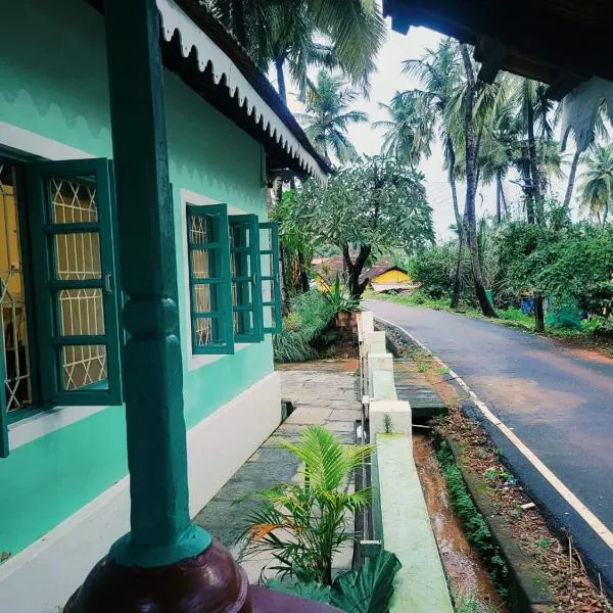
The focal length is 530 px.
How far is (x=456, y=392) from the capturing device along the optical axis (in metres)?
8.95

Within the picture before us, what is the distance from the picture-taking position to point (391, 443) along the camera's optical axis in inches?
150

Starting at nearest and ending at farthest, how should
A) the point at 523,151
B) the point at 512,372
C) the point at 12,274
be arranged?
the point at 12,274
the point at 512,372
the point at 523,151

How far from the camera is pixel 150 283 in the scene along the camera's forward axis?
3.05 ft

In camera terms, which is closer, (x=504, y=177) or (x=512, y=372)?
(x=512, y=372)

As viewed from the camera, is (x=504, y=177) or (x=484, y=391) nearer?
(x=484, y=391)

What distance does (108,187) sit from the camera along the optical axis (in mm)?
2793

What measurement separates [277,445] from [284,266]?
9.97m

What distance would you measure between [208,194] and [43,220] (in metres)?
2.50

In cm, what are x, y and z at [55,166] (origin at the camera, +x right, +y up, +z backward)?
(-133, 74, -280)

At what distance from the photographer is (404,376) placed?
377 inches

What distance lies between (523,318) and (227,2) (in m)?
17.8

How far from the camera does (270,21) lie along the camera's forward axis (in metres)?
12.5

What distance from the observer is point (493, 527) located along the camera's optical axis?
177 inches

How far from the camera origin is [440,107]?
2822cm

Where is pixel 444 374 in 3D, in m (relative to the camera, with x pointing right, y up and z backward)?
(2.73, -1.34, -10.46)

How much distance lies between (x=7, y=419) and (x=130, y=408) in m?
2.00

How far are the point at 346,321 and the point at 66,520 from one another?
11.0 m

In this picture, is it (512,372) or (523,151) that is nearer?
(512,372)

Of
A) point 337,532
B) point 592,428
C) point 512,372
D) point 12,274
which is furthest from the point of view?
point 512,372

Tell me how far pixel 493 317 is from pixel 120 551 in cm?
2283

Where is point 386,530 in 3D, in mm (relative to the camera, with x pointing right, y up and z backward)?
(394, -1101, -2600)

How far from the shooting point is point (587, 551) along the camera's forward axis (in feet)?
13.3
